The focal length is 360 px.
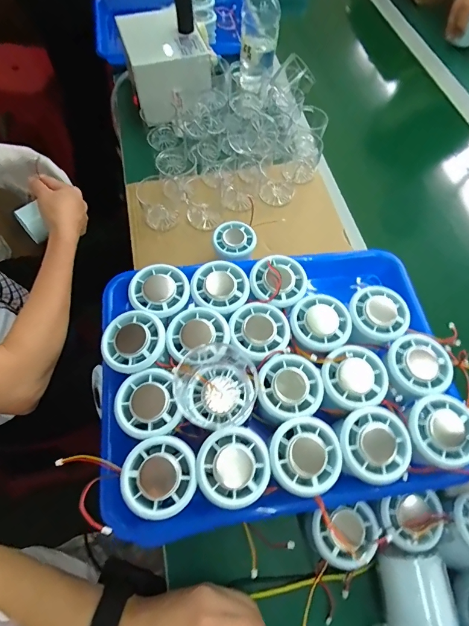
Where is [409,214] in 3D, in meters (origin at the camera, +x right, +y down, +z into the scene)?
(0.646, -0.362, 1.346)

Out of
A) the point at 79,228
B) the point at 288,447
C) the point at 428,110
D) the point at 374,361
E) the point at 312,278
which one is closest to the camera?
the point at 288,447

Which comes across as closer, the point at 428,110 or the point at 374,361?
the point at 374,361

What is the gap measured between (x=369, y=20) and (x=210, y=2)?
86.4 cm

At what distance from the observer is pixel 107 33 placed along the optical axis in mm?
822

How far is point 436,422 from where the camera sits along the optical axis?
30.4cm

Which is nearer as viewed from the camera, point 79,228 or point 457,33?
point 79,228

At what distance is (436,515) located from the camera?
328mm

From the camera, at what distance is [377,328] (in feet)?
1.126

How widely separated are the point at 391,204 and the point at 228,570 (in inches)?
53.07

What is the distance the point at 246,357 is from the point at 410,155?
1235 millimetres

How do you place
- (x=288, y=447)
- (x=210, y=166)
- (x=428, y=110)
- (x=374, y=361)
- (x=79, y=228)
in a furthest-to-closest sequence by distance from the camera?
(x=428, y=110) → (x=210, y=166) → (x=79, y=228) → (x=374, y=361) → (x=288, y=447)

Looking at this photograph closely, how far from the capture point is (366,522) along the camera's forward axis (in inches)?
12.80

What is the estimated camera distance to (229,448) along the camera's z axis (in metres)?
0.287

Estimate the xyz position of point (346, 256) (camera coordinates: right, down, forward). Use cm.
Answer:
(12.7, -6.5, 41.5)

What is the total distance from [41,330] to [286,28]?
1.410m

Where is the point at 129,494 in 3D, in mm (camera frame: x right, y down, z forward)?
(-78, 135, 271)

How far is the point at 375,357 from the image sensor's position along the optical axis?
328 mm

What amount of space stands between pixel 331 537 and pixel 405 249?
1.284 m

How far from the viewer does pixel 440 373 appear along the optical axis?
32.6 cm

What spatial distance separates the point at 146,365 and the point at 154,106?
509mm

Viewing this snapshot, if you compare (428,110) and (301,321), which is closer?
(301,321)

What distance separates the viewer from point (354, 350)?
333 mm
